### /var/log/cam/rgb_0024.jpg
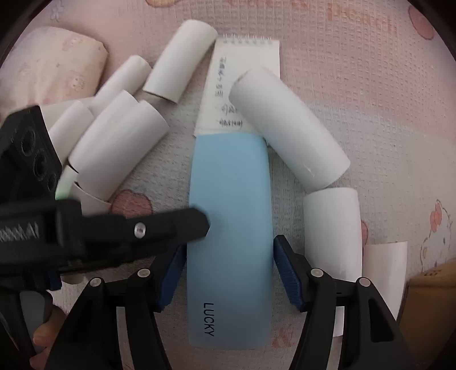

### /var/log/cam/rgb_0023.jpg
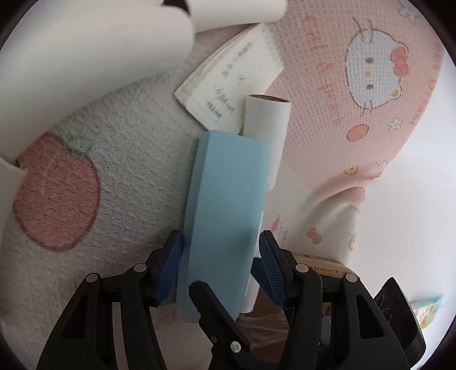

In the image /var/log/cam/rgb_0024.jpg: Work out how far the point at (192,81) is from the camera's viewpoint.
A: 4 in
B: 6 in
B
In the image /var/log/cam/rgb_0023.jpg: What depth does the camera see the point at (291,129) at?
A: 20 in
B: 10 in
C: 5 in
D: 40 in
B
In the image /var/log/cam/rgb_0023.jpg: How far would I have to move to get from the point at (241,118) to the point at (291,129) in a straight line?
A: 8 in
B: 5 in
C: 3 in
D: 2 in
B
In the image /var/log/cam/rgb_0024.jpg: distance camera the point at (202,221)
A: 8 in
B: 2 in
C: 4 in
C
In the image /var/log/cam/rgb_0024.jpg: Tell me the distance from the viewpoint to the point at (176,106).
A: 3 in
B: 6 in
B
